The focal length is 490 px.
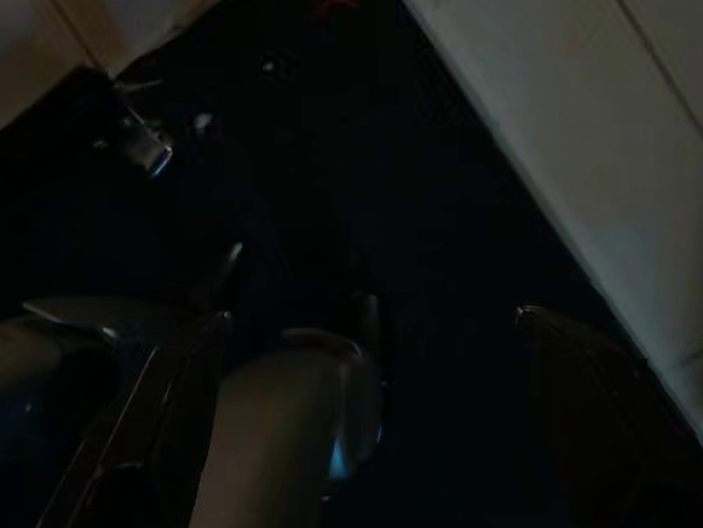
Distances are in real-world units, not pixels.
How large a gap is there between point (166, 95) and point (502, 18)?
0.425 m

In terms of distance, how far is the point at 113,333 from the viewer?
29.5 centimetres

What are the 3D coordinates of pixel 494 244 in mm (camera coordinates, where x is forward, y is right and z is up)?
(594, 171, 24)

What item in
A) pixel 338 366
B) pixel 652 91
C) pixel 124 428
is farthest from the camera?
pixel 652 91

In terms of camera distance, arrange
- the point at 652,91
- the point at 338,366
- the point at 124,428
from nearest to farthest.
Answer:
the point at 124,428, the point at 338,366, the point at 652,91

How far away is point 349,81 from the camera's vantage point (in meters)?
0.597

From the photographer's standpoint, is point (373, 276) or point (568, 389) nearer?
point (568, 389)

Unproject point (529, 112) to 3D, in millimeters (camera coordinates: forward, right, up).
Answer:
(571, 205, 176)

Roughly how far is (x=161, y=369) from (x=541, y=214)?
569 mm

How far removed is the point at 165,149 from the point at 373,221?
0.853ft

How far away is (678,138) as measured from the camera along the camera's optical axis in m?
0.558

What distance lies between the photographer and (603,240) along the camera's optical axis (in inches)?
22.69

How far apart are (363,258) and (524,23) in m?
0.329

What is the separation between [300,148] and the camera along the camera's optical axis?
2.001ft

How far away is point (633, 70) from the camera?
557 mm

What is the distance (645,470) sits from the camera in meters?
0.067

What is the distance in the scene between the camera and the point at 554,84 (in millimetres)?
566

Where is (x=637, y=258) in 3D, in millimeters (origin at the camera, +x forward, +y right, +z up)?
(574, 329, 6)

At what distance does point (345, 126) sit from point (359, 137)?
0.074 ft

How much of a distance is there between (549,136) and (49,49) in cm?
65.7

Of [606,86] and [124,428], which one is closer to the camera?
[124,428]

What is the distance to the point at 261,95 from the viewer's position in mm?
612
